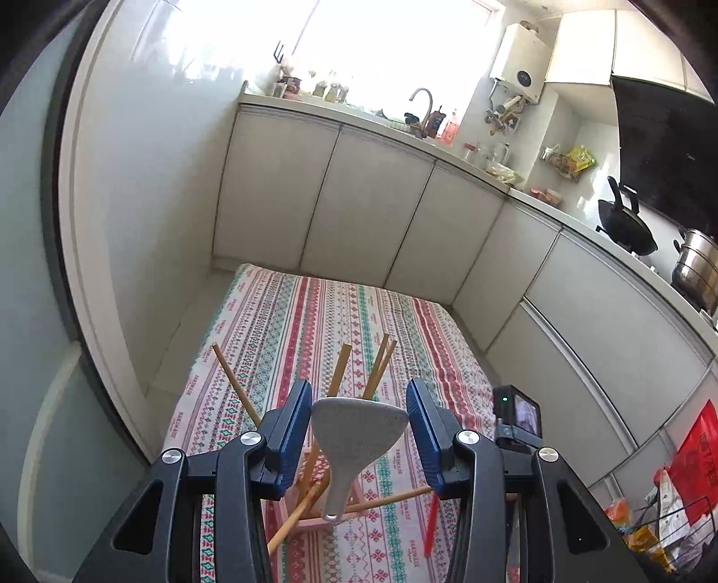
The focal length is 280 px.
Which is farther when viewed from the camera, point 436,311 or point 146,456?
point 436,311

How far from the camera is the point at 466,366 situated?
61.3 cm

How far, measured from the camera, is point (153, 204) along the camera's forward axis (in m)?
0.453

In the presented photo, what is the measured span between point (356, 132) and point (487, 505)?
109.7cm

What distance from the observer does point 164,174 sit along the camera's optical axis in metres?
0.455

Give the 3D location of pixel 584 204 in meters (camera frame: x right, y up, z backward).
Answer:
(1.286, 0.638, -1.104)

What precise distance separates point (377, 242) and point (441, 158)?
460 millimetres

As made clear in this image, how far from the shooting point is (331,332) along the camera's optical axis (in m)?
0.560

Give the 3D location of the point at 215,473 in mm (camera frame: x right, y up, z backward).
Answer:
(-41, -45, -61)

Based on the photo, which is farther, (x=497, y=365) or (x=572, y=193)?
(x=572, y=193)

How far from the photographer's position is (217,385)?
0.362 metres

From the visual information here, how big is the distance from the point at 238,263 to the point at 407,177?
2.635ft

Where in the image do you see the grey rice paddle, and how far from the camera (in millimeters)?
[355, 440], 117 millimeters

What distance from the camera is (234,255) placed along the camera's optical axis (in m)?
1.100

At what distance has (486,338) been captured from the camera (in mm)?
1138

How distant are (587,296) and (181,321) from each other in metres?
1.380

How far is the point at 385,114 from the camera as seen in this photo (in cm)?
115.6

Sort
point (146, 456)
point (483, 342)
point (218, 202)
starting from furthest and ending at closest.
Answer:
point (483, 342)
point (218, 202)
point (146, 456)
